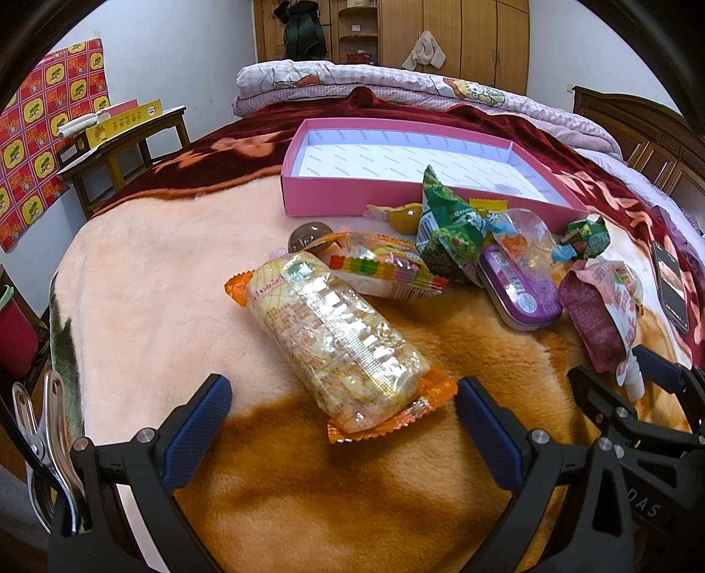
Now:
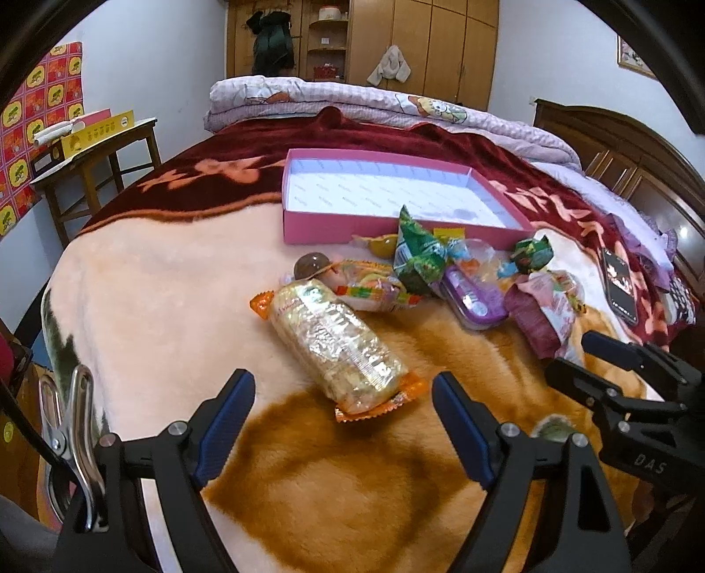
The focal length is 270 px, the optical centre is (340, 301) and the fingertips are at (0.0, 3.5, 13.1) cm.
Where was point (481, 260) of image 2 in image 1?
[530, 237]
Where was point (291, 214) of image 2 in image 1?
[292, 180]
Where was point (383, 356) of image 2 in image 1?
[394, 349]
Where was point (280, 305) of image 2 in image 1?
[257, 286]
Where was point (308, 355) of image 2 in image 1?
[290, 351]
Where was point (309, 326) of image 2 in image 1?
[292, 310]
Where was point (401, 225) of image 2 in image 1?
[426, 189]
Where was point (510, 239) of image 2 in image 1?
[559, 218]
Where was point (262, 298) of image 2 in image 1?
[240, 280]
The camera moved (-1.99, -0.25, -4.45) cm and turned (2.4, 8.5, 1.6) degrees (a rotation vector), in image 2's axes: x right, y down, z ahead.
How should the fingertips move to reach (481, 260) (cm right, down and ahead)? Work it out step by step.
Match in image 1: (530, 237)
Lens distortion: too large to triangulate
Estimated depth: about 17.7 cm
Right of the camera: about 10.3 cm
Down from the camera: about -3.0 cm
Offset = (right, down, depth) - fingertips = (10.3, -3.0, 17.7) - (0.0, 3.5, 13.1) = (10.3, -6.5, 4.6) cm
Is that point where the fingertips would close? no
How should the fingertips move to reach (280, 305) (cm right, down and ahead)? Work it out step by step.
Match in image 1: (257, 286)
Lens distortion: small
With the camera's turn undone = (257, 286) rotated by (-2.4, -8.5, -1.6) degrees = (211, 300)
Disparity in x = 211 - 280 = -69 px
Pixels from centre = 211 - 340 = -129 px
Depth = (focal length * move right - pixels from centre * move ahead) / disparity = (270 * (-1.99) - (-129) * (-4.45)) / (-69) = (-537.3 - 574.05) / (-69) = -1111.35 / (-69) = 16.1 cm
Right of the camera = (x - centre x) * depth / focal length = (280 - 340) * 16.1 / 270 = -3.6 cm
Down from the camera = (y - centre y) * depth / focal length = (305 - 301) * 16.1 / 270 = 0.2 cm
Offset = (right, down, depth) - fingertips = (-3.6, 0.2, 16.1) - (0.0, 3.5, 13.1) = (-3.6, -3.3, 3.0) cm
Is that point where the fingertips would close? no
